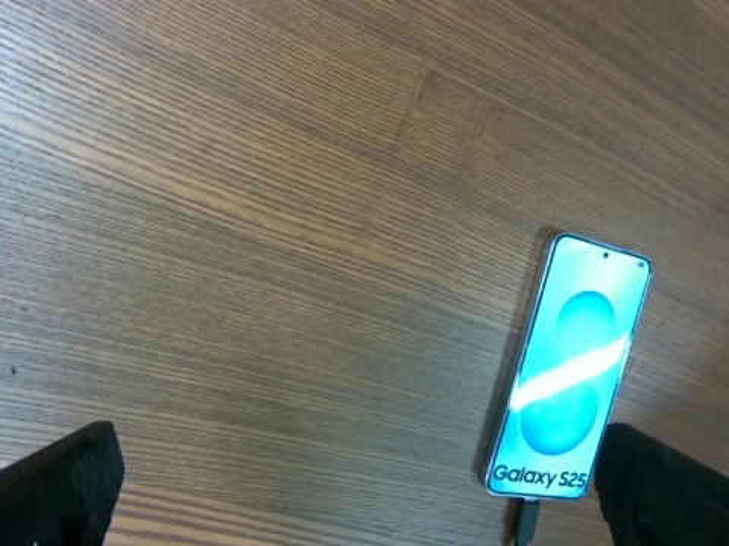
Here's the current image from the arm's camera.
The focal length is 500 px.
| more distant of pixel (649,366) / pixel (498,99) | pixel (649,366) |
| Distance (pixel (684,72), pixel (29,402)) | 14 inches |
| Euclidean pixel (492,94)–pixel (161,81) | 6 inches |
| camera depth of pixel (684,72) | 11 inches |
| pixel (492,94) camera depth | 10 inches |
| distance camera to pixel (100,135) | 8 inches |
